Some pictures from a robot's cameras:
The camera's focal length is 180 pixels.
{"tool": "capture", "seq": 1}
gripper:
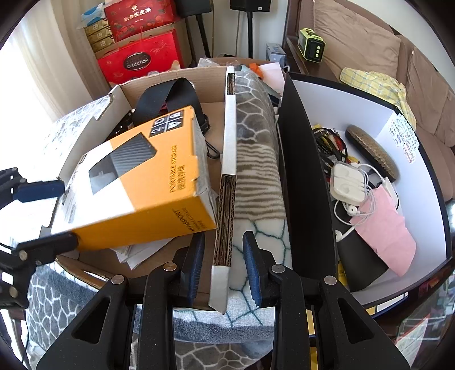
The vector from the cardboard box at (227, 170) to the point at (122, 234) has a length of 80 mm.
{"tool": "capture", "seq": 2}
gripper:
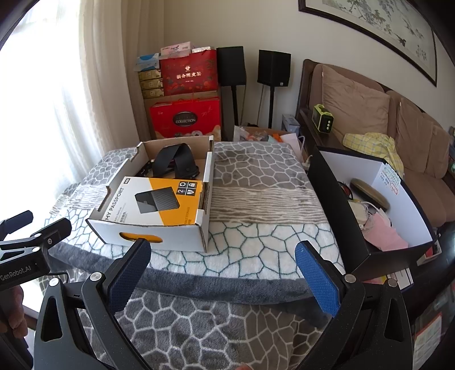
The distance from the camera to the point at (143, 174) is 352 mm.
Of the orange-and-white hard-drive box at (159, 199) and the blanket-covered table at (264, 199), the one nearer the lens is the orange-and-white hard-drive box.
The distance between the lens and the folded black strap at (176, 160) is 345 mm.
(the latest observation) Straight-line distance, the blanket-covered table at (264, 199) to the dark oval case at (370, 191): 375 mm.
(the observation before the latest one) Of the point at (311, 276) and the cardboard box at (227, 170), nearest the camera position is the cardboard box at (227, 170).
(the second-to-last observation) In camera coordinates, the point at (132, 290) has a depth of 64 mm.
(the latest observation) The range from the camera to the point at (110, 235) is 215 mm.
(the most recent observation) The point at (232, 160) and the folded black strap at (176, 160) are 139 mm apart.
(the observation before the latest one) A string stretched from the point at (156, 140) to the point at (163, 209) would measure 57 mm.
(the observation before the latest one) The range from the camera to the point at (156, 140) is 116 mm.
